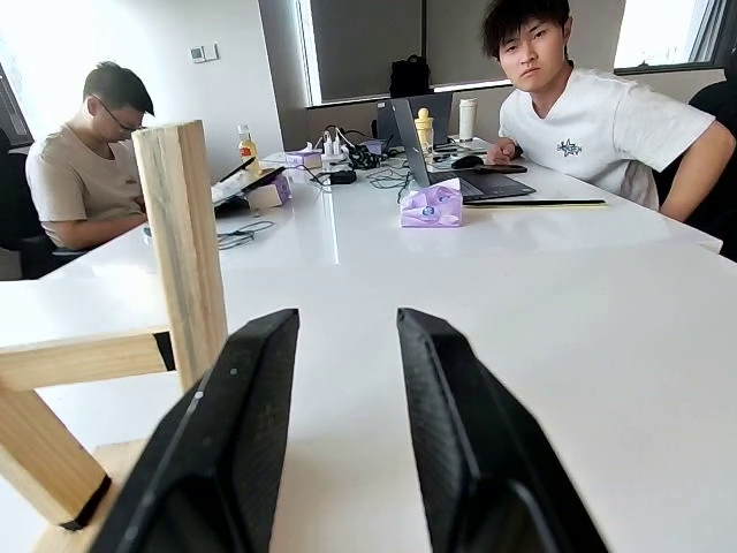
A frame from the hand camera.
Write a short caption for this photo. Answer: Two people sit at a cluttered white office table beyond a black gripper and a wooden frame.
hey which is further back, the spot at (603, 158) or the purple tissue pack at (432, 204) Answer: the spot at (603, 158)
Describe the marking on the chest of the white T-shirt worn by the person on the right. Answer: It has a dark star-shaped graphic on it.
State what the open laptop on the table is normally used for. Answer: Computing work
